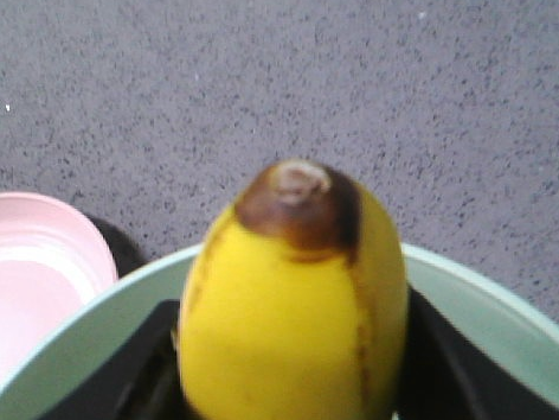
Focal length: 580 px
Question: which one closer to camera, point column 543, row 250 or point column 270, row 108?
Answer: point column 543, row 250

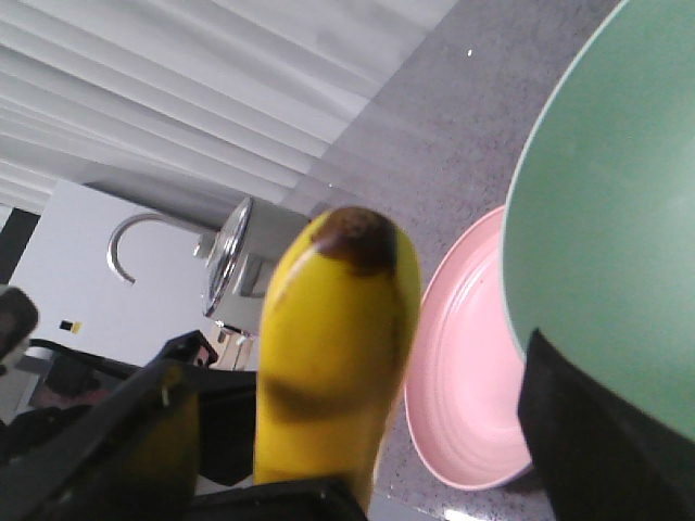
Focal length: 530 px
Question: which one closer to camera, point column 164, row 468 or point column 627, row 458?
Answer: point column 627, row 458

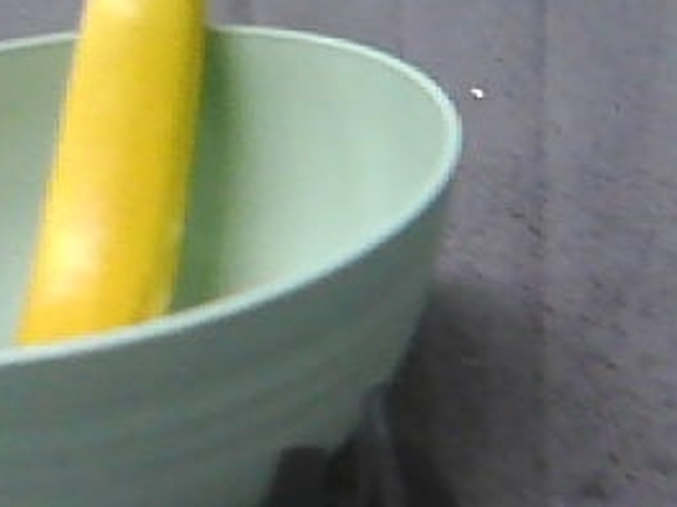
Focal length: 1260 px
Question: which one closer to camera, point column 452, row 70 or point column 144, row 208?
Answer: point column 144, row 208

